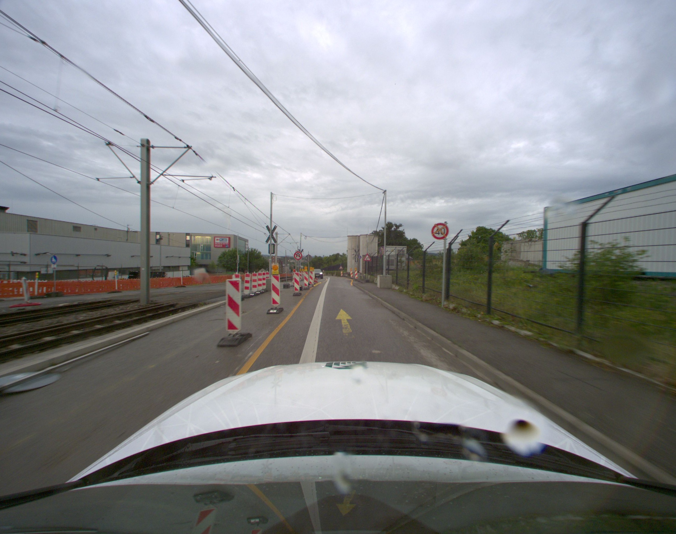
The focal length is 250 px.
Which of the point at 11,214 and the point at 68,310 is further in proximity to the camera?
the point at 11,214

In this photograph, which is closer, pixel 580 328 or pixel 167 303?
pixel 580 328

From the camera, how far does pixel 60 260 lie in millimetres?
33042

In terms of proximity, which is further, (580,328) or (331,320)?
(331,320)

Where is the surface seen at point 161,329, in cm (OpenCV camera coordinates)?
(-448, 156, 624)

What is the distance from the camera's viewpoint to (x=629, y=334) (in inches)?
148

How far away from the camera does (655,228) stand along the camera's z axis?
7.30 meters

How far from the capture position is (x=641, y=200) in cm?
761

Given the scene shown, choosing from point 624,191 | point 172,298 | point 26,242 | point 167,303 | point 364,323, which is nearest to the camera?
point 364,323

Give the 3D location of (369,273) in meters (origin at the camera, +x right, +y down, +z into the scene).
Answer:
(3.02, 0.85, 28.27)

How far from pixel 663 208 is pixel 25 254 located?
51384 mm

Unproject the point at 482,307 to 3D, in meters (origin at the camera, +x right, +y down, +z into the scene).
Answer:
(4.08, 1.20, 7.41)

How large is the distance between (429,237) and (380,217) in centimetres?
1201

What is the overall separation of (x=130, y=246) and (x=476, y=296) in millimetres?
56087

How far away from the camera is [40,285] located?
1868 centimetres

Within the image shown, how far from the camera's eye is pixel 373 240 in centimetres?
5328

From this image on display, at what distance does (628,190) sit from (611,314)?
571 cm

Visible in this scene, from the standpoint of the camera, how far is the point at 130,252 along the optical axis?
1767 inches

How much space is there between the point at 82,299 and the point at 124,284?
13814 mm

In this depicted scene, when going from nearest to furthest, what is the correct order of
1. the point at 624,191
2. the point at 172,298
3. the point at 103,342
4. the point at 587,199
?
the point at 103,342 < the point at 624,191 < the point at 587,199 < the point at 172,298

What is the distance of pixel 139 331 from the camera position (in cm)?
585

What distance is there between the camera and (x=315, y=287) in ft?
69.2

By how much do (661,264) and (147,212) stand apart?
61.7 ft
